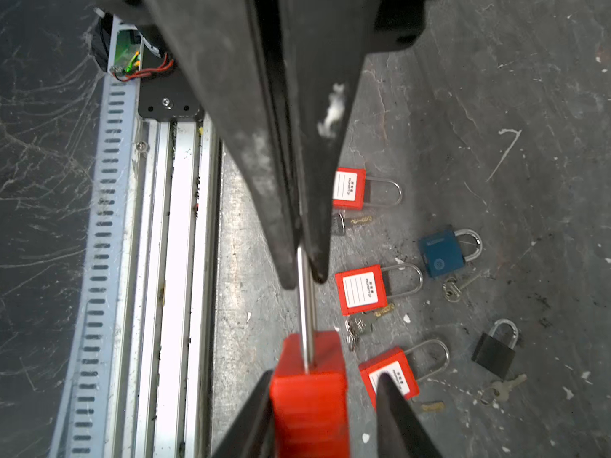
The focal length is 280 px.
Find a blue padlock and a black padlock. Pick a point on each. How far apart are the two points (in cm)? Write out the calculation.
Blue padlock: at (443, 255), depth ≈ 28.4 cm
Black padlock: at (493, 350), depth ≈ 27.5 cm
Gap in the image plane ≈ 9.6 cm
Depth gap = 28.4 - 27.5 = 0.9 cm
Total distance = √(gap in the image plane² + depth gap²) = √(9.6² + 0.9²) = 9.6 cm
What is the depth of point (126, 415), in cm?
27.7
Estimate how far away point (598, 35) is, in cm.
33.1
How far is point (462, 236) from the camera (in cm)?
30.1
